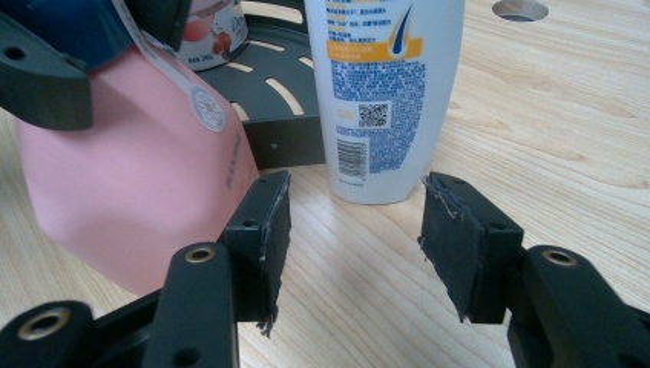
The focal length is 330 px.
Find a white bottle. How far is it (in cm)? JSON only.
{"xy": [385, 42], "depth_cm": 11.8}
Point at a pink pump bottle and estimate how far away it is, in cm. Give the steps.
Pixel: (141, 174)
Opposite edges: (33, 208), (154, 68)
Span in the image = sqrt((154 - 33)**2 + (208 - 68)**2) = 185 px
Real span ~ 5.8 cm
Depth = focal length * real span / span in the image = 330 * 5.8 / 185 = 10.3 cm
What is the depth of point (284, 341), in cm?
15.5
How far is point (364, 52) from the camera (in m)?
0.121
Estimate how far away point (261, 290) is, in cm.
7.7
